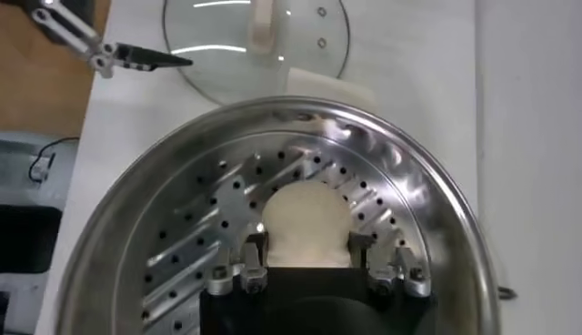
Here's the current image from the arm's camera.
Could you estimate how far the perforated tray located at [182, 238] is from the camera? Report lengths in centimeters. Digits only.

27.0

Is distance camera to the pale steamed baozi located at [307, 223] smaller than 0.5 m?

Yep

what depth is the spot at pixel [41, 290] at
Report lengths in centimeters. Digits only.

76.3

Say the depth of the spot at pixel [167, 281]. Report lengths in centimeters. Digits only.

24.8

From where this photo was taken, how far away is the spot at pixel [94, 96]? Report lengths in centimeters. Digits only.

40.3

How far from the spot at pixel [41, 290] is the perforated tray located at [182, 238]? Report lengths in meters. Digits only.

0.781

